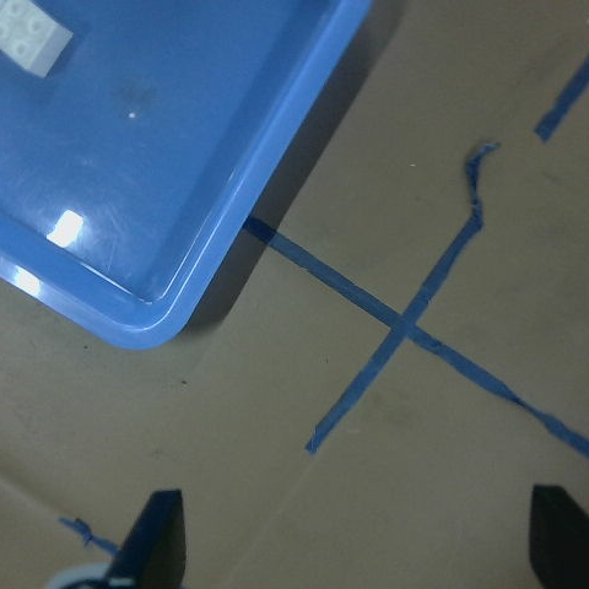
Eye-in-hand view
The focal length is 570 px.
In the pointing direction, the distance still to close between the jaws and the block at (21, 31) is 18.4 centimetres.
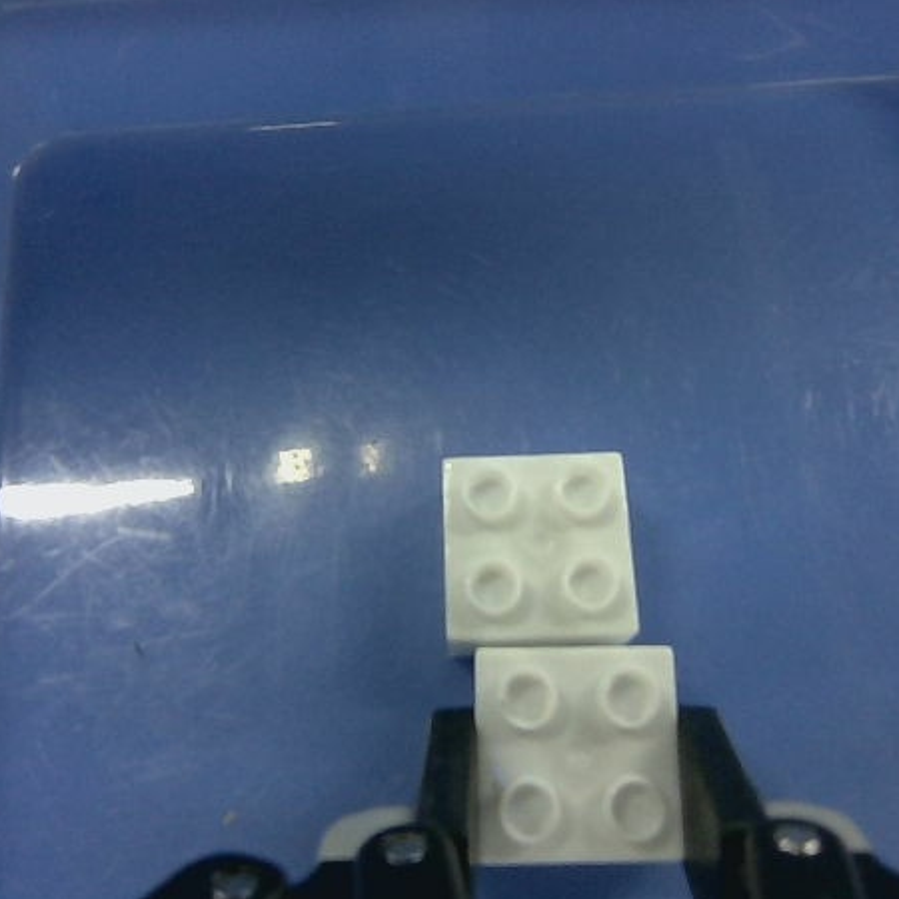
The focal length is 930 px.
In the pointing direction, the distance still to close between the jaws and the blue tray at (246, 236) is 4.9 centimetres.
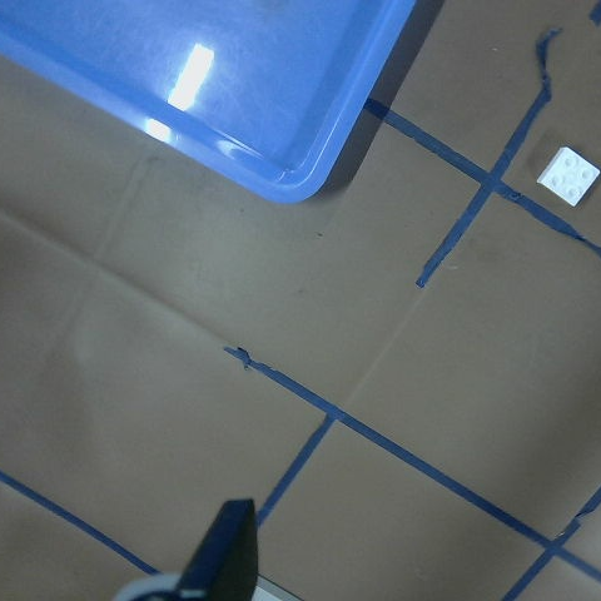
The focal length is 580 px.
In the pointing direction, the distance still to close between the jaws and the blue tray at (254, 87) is 31.8 centimetres.
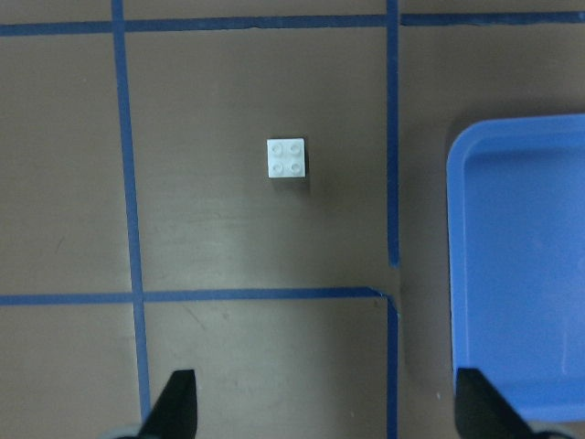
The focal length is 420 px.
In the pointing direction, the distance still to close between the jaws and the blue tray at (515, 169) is 23.6 centimetres.
